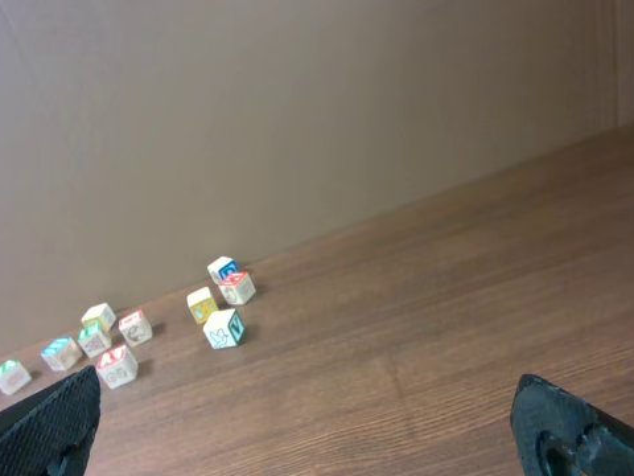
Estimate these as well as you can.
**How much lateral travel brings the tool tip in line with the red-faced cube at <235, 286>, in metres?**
left: 0.090

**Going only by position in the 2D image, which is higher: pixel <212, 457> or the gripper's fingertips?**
the gripper's fingertips

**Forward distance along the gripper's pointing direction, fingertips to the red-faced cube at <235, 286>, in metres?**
0.385

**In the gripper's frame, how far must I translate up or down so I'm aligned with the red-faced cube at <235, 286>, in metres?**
down: 0.205

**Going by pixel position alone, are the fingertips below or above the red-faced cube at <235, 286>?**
below

